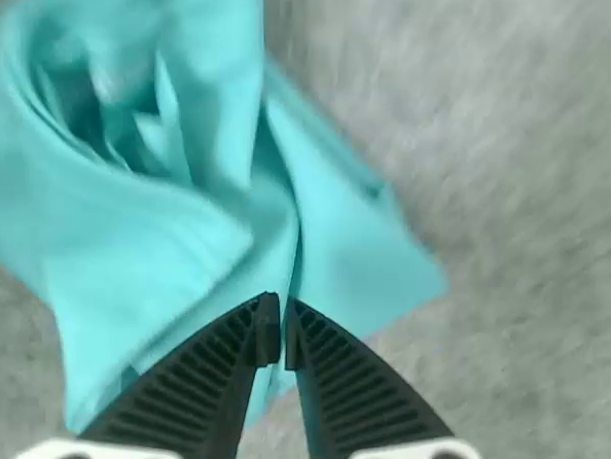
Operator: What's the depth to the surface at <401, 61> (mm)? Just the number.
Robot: 182
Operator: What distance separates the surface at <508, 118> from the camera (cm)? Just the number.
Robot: 19.1
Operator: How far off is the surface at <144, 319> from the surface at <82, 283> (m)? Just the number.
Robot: 0.023
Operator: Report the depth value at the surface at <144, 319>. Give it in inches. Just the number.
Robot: 5.9
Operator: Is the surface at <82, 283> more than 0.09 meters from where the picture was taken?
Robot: Yep
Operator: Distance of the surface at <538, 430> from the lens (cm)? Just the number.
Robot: 23.6
